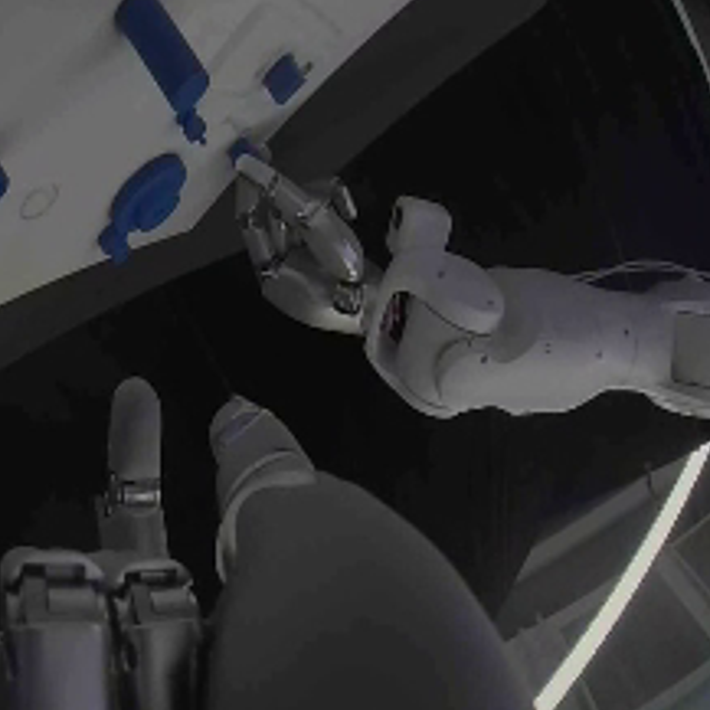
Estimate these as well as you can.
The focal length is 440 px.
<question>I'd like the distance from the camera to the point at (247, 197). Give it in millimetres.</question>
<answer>394 millimetres</answer>
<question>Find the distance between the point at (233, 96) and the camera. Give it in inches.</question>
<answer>11.4 inches</answer>
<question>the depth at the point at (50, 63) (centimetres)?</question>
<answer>12.7 centimetres</answer>
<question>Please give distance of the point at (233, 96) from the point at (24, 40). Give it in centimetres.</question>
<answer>19.0 centimetres</answer>
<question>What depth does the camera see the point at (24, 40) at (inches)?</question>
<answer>4.3 inches</answer>
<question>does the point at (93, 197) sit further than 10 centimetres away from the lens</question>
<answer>Yes</answer>
